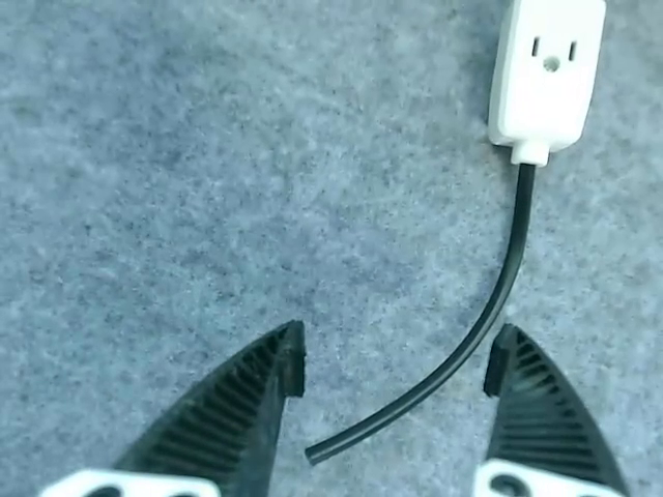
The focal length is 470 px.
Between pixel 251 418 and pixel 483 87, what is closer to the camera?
pixel 251 418

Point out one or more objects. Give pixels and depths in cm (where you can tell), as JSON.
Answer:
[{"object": "short black cable stub", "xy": [487, 312]}, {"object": "lone white outlet", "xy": [548, 67], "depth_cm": 15.1}]

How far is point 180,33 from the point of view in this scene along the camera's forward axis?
0.17 m

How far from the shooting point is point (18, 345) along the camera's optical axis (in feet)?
0.49

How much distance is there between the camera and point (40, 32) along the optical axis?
16.7 cm

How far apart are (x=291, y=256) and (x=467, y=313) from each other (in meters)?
0.06

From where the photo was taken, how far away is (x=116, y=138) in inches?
6.33

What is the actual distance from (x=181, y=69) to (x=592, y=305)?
0.16 meters

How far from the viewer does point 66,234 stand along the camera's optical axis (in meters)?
0.15

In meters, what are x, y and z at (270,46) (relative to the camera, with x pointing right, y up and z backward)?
(-0.026, 0.073, -0.169)

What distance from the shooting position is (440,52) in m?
0.17

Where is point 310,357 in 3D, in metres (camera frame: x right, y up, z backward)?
(-0.011, -0.036, -0.153)

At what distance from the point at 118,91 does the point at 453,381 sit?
0.496 ft

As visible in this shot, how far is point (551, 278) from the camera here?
161 millimetres

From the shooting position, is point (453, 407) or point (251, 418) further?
point (453, 407)

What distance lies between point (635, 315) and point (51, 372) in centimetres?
19.3

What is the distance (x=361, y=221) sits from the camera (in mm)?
160
